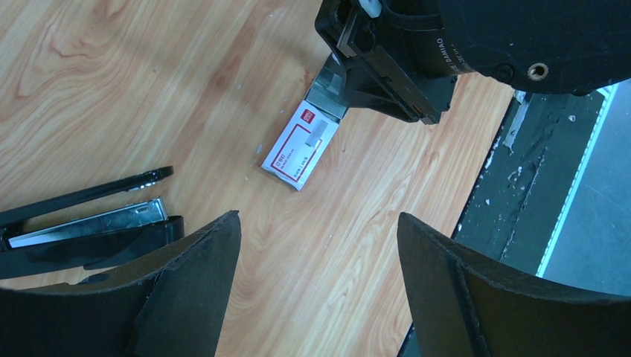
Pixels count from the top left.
The gripper's remaining advance to be level with the black stapler is 2.6 centimeters.
The sideways correction needed to align the end effector with the black stapler is 14.5 centimeters to the left.
